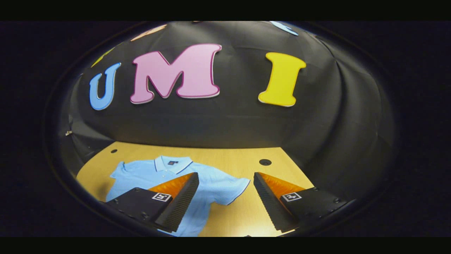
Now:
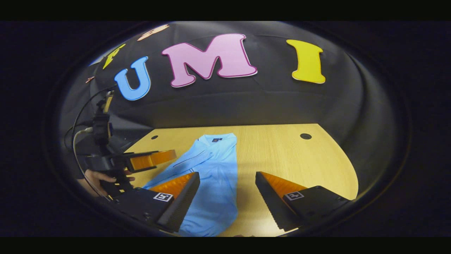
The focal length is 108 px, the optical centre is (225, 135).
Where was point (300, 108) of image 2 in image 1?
[264, 132]
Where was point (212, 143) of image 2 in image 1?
[168, 166]
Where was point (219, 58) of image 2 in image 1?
[182, 74]
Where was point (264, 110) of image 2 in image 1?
[222, 134]
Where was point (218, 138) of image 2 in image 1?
[174, 161]
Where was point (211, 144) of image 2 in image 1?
[167, 167]
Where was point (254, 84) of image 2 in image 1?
[213, 107]
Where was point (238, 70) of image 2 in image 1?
[199, 90]
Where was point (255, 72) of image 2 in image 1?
[217, 93]
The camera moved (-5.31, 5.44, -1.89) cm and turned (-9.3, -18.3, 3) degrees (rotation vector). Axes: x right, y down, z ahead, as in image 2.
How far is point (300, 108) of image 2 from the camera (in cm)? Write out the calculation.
Same point in image 1: (264, 132)
Lens distortion: too large to triangulate
Depth by eye ≈ 42.9 cm
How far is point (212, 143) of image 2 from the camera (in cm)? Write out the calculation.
Same point in image 1: (168, 166)
Lens distortion: too large to triangulate
Depth by eye ≈ 48.1 cm
